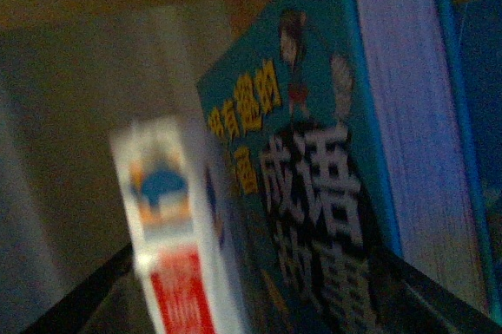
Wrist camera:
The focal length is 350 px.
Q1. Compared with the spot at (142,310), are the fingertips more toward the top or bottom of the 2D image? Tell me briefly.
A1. The fingertips are closer to the top edge than the spot at (142,310).

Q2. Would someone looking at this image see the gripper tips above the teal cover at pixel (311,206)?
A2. No.

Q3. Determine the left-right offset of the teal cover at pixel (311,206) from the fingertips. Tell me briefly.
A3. 1.0 in to the right, roughly.

